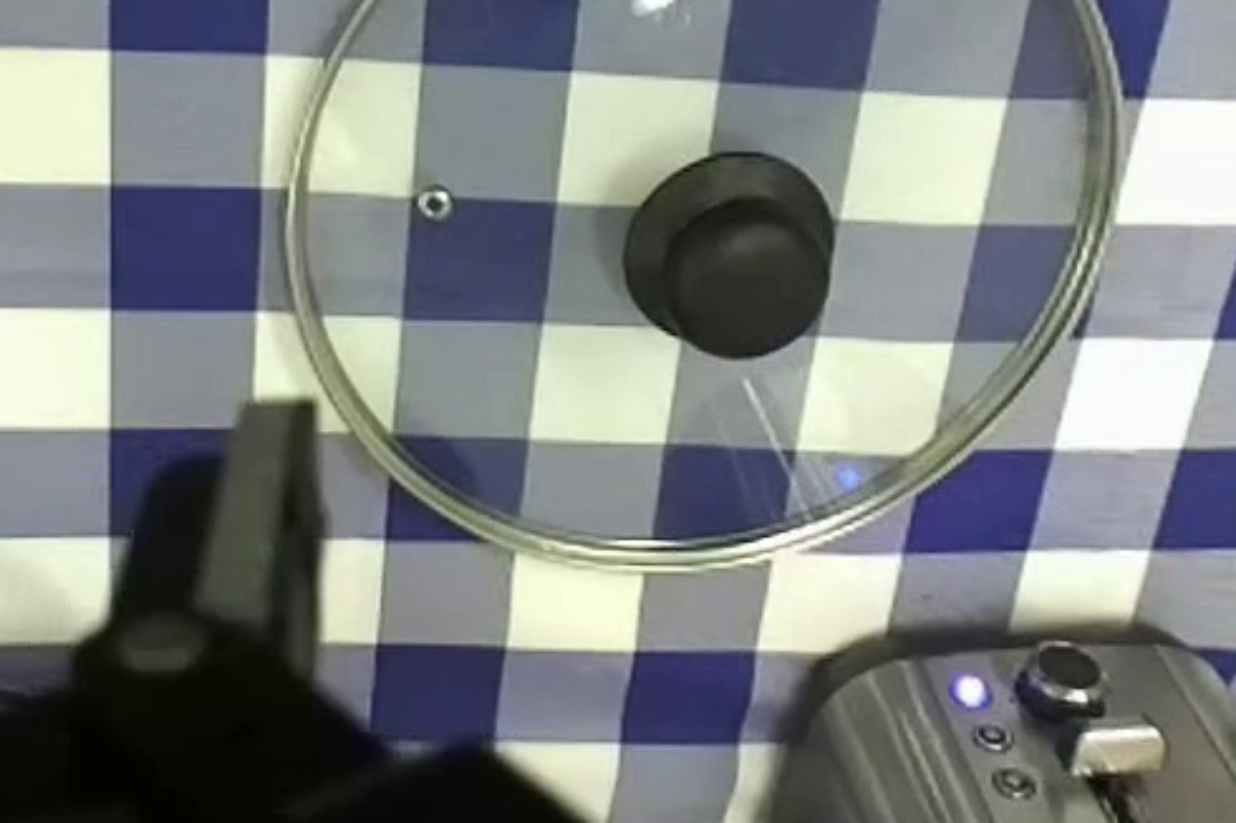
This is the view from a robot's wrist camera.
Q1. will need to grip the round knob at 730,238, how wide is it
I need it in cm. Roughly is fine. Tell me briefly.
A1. About 6 centimeters, judging by the image.

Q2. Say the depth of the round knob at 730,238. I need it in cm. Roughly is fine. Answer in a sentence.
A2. It's 51 centimeters away.

